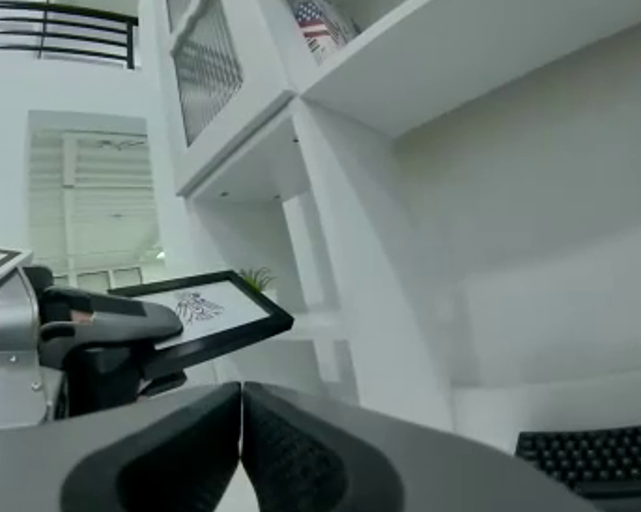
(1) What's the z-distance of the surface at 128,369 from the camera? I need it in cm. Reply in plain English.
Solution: Close to 16 centimeters.
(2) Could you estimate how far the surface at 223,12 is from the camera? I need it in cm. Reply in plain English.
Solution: The depth is 34 centimeters.
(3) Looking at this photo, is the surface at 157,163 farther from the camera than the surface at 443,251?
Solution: yep
